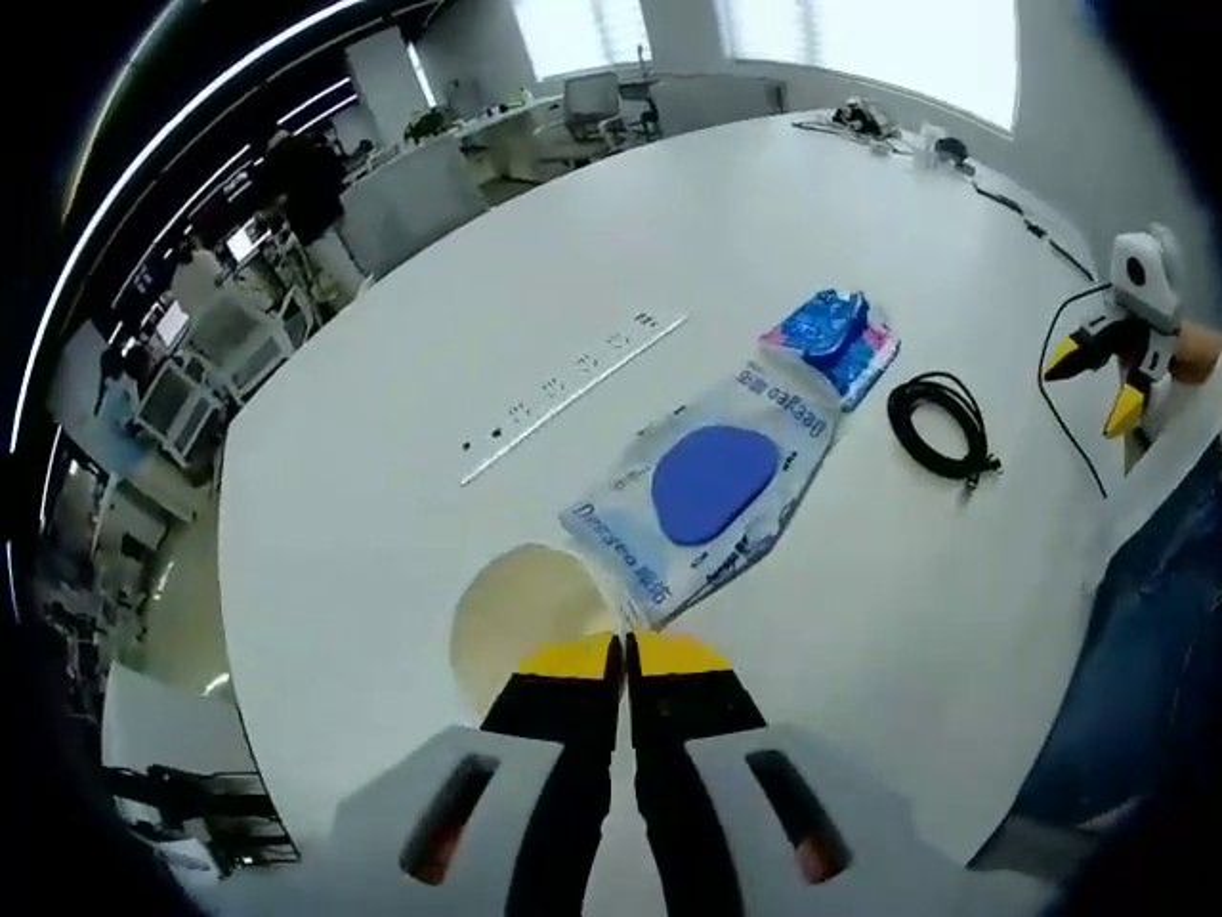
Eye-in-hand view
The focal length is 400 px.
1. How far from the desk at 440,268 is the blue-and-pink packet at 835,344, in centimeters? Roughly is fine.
About 64 centimeters.
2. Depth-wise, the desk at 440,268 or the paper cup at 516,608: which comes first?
The paper cup.
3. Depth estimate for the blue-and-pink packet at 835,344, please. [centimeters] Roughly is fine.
About 32 centimeters.
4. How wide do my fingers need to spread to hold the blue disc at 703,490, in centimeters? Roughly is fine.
About 7 centimeters.
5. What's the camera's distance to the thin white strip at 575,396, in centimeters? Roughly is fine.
About 38 centimeters.
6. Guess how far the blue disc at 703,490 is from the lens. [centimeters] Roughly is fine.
About 29 centimeters.
